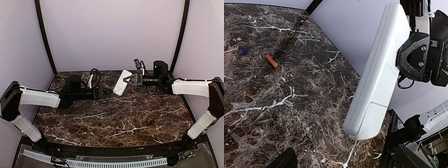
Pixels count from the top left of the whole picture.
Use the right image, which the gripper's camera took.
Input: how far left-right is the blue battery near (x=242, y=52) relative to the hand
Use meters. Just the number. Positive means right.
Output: -0.239
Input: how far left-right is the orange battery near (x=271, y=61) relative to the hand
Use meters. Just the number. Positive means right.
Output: -0.187
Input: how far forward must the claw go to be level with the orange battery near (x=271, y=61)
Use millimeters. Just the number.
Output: 260
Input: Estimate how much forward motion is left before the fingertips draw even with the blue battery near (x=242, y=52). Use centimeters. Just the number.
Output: 21.2
